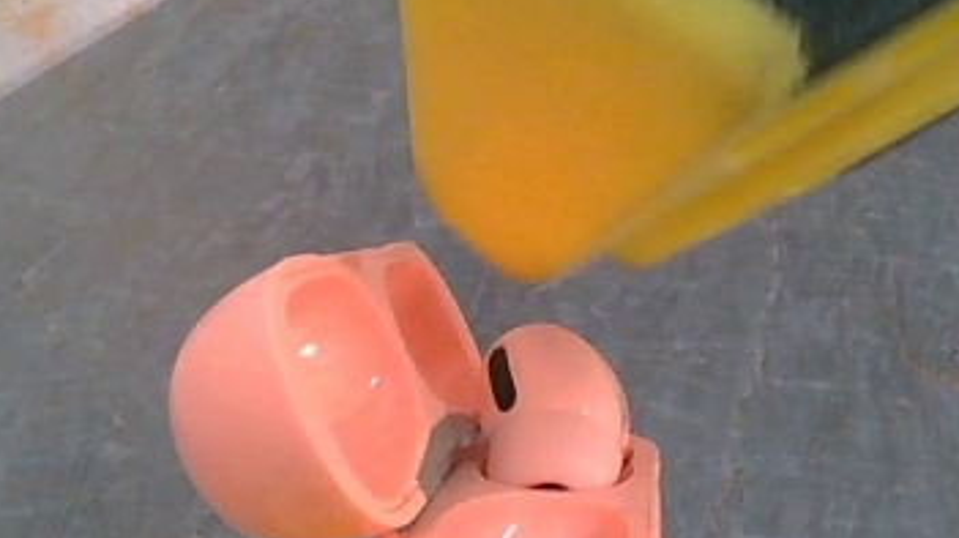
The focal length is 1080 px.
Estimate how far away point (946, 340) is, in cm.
41.4
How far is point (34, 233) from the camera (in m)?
0.520
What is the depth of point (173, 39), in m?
0.664
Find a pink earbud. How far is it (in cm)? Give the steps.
Pixel: (553, 419)
Opposite edges: (484, 406), (624, 406)
Apparent size = 624 − 484 = 140 px
Real size ≈ 1.4 cm
Distance from the camera = focal length × real size ÷ apparent size = 1080 × 1.4 ÷ 140 = 10.8 cm
